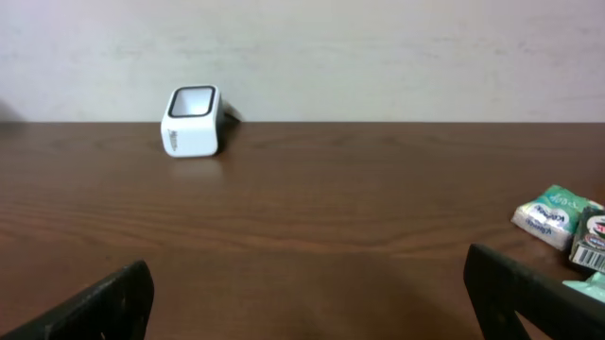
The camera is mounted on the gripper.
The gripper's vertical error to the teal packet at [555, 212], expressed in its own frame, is 10.3 centimetres down.
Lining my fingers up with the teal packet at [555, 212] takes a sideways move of 26.6 centimetres right.
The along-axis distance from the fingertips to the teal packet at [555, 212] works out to 20.0 centimetres.
